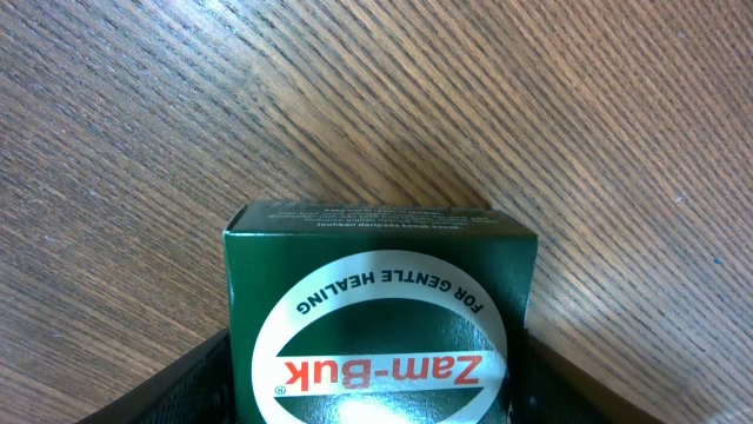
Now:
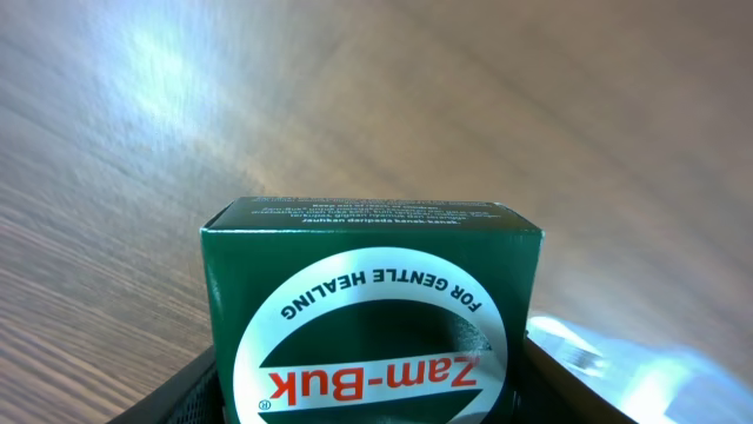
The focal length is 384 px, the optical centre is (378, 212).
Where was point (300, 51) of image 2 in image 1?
out of view
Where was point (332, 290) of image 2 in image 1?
moved
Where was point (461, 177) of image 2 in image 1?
[724, 152]
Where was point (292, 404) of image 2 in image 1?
moved
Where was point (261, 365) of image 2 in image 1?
moved
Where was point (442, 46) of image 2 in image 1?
out of view
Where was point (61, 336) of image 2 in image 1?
out of view
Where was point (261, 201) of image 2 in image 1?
moved
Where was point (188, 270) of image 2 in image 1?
[118, 275]
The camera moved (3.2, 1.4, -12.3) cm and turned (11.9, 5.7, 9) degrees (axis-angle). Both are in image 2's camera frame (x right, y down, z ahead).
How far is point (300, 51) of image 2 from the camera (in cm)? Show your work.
Same point in image 1: out of view, so can't triangulate
Depth: about 21.7 cm
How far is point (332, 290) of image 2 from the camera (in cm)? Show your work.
Same point in image 1: it moved, so can't triangulate
Depth: about 6.8 cm
